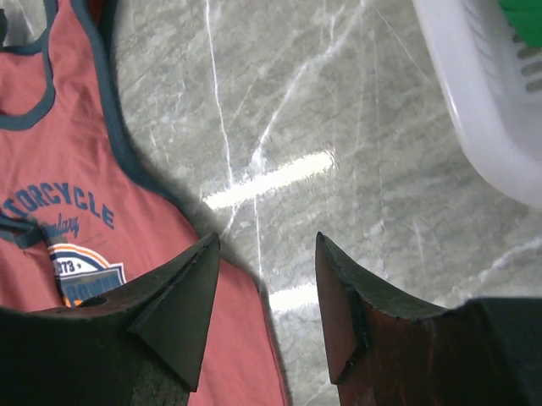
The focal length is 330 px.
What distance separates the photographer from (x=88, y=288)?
1.193 ft

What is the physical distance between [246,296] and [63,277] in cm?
23.3

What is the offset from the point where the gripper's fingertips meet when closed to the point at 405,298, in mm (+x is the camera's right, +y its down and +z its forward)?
(36, 5, -70)

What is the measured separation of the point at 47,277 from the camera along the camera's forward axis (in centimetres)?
37.3

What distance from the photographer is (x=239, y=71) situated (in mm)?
257

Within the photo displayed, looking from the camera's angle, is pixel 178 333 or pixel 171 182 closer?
pixel 178 333

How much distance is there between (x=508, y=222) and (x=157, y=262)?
281mm

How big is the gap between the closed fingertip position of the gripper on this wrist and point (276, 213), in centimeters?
11.6

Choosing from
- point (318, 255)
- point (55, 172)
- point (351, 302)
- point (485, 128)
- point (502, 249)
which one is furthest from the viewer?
point (55, 172)

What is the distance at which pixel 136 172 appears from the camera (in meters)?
0.295

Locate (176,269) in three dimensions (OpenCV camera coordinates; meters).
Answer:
(-0.031, 0.021, 0.101)

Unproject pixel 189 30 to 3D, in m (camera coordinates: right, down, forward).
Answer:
(-0.072, -0.139, 0.268)

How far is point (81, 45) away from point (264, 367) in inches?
13.05

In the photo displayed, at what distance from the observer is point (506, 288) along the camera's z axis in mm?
211

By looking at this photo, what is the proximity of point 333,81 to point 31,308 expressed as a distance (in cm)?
43.5

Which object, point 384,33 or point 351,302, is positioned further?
point 384,33

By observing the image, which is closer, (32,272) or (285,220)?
(285,220)

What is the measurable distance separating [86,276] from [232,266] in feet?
0.612

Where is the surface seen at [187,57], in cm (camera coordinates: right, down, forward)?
(-7.4, -11.8, 27.3)

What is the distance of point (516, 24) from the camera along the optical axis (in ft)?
0.572

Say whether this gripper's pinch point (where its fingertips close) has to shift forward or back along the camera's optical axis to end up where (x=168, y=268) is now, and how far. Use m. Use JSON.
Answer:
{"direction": "back", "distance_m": 0.047}

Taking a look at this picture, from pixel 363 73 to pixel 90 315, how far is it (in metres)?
0.215

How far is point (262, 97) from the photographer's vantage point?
25.4 centimetres

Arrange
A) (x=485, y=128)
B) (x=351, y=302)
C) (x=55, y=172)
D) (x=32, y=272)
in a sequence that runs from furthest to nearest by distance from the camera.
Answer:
(x=32, y=272) > (x=55, y=172) > (x=485, y=128) > (x=351, y=302)

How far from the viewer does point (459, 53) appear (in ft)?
0.375

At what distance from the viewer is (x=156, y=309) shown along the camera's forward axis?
75 mm

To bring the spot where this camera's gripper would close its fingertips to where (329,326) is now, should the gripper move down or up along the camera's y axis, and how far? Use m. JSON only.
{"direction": "down", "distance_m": 0.022}
